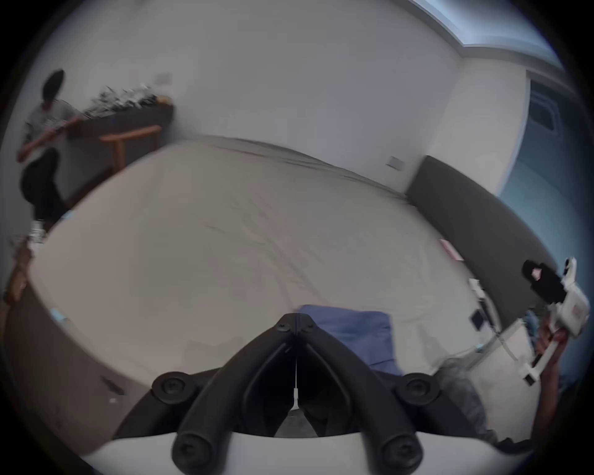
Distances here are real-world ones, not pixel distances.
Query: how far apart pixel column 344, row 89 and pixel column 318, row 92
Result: roughly 201 mm
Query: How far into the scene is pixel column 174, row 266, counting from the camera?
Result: roughly 307 mm
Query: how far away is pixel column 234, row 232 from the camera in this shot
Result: roughly 445 mm
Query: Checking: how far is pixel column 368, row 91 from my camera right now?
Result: roughly 982 mm
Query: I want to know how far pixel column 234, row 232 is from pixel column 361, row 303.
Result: roughly 370 mm
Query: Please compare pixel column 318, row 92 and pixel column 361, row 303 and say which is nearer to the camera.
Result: pixel column 361, row 303
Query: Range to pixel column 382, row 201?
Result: roughly 1145 mm
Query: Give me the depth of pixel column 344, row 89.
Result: roughly 984 mm
